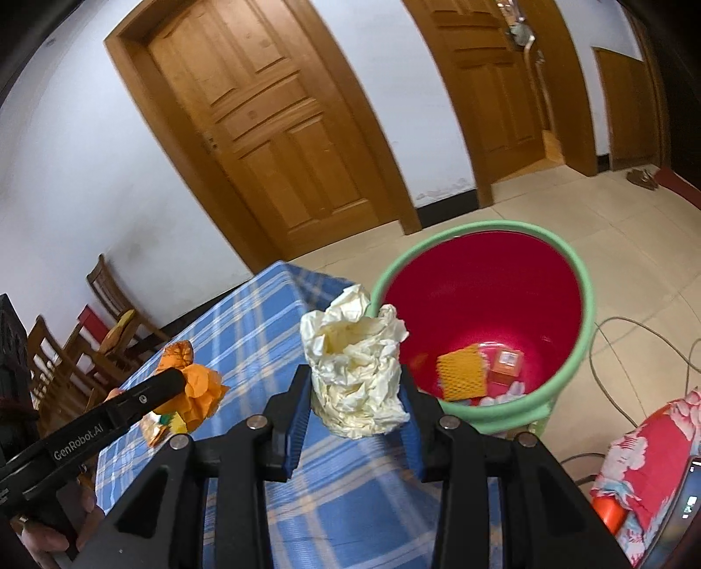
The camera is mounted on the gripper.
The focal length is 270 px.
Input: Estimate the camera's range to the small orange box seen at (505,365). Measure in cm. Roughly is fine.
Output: Its depth is about 36 cm.
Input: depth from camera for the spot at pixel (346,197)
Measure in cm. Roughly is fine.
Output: Around 144 cm.
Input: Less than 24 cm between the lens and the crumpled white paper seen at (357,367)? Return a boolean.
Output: True
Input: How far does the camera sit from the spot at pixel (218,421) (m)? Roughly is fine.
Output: Its depth is about 0.25 m.
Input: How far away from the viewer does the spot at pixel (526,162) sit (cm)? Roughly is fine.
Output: It's about 135 cm away.
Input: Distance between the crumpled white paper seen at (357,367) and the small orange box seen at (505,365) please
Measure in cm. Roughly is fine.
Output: Estimated: 36 cm.
